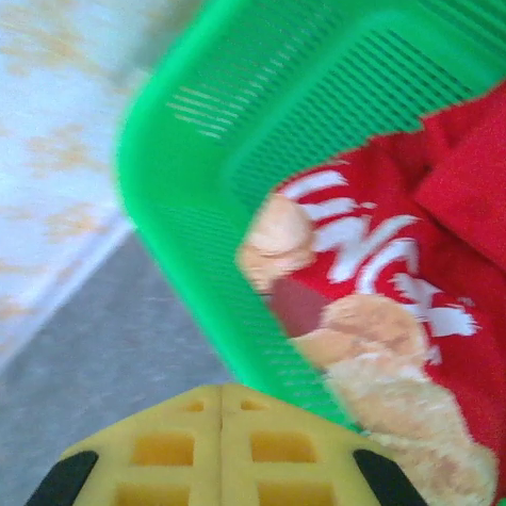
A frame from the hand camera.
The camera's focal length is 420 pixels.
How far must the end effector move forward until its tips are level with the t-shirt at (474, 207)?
13.5 cm
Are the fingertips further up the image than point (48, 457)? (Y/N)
Y
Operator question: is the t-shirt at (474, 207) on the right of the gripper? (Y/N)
Y
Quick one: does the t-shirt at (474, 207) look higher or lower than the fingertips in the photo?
higher
